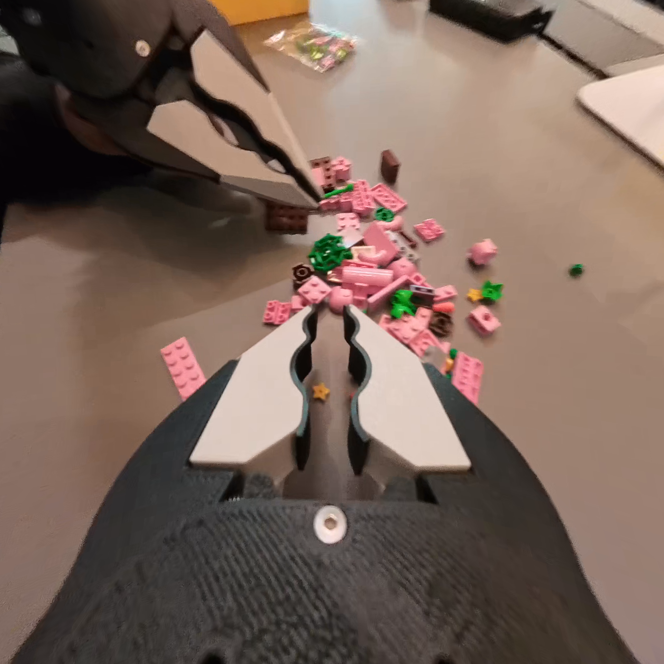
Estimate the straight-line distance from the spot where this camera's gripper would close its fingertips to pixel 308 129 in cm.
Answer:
21.9

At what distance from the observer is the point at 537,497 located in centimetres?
5.8

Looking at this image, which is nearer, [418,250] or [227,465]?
[227,465]

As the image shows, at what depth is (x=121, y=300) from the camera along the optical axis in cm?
19.4

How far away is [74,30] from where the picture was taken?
0.13m

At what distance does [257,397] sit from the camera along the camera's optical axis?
0.08 metres

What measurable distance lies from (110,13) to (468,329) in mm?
250

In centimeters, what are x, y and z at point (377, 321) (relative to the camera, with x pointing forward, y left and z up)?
(18.4, -3.0, 0.7)

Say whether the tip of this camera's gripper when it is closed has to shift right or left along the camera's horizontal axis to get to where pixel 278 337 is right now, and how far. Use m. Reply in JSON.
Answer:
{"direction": "left", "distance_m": 0.020}

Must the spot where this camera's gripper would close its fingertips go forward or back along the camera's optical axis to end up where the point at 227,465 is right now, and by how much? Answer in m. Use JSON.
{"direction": "back", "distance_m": 0.089}

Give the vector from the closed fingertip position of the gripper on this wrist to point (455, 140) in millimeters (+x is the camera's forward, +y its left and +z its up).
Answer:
(106, -115, 164)

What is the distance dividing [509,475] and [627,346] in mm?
183

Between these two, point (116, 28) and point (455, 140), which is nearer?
point (116, 28)

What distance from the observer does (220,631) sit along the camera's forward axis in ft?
0.13

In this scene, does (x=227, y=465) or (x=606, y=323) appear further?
(x=606, y=323)

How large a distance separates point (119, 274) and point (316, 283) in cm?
14.7

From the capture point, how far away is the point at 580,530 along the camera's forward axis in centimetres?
13.5

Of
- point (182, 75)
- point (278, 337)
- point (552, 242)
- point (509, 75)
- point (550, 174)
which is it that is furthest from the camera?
point (509, 75)

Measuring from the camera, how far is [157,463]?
63mm

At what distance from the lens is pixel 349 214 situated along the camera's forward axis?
0.22 m

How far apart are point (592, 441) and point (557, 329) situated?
0.07 m

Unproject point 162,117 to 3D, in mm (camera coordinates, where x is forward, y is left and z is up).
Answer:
(149, 91, 115)

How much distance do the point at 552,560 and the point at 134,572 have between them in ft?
0.23

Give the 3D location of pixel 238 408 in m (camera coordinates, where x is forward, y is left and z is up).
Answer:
(0.077, 0.026, -0.021)

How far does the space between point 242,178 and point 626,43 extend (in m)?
0.49

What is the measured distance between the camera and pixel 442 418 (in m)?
0.07

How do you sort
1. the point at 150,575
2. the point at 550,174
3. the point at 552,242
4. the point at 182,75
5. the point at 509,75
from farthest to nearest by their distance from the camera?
the point at 509,75
the point at 550,174
the point at 552,242
the point at 182,75
the point at 150,575
